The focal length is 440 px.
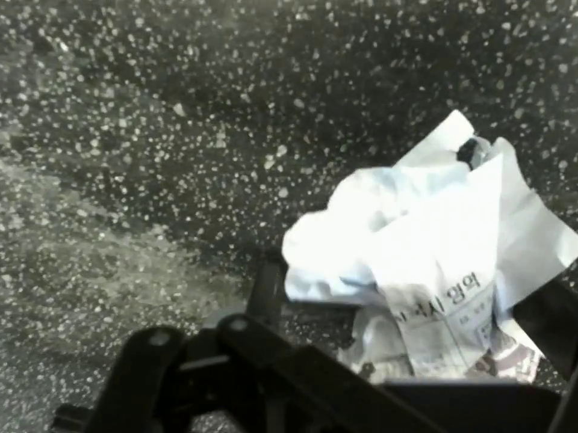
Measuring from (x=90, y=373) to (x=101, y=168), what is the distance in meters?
0.116

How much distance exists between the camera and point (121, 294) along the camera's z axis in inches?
8.10

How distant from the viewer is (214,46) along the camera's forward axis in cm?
15.2

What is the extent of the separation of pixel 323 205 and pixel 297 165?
1.9 centimetres

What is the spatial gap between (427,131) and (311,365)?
3.91 inches

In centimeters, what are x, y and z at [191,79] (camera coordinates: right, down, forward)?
(-3.4, -4.8, 15.8)

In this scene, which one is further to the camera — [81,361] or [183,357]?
[81,361]

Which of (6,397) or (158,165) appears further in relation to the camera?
(6,397)

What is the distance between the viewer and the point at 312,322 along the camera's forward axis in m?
0.197

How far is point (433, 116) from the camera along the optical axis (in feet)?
0.495

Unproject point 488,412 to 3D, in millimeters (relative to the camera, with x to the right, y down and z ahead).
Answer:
(38, 37, 81)

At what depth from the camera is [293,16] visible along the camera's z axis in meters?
0.144

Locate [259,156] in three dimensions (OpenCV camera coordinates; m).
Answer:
(-0.011, -0.023, 0.167)

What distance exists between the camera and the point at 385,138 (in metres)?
0.157

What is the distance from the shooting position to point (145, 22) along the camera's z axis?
0.152 metres

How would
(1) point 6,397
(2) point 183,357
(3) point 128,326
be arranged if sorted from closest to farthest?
(2) point 183,357 → (3) point 128,326 → (1) point 6,397

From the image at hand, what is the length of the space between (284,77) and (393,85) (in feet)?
0.123

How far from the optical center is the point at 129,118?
0.551ft

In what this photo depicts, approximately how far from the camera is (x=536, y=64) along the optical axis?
13.9cm

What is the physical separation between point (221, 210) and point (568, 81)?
0.432 feet

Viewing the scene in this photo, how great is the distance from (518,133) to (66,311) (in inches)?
8.23

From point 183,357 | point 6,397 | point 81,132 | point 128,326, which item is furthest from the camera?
point 6,397

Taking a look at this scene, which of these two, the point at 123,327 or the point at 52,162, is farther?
the point at 123,327
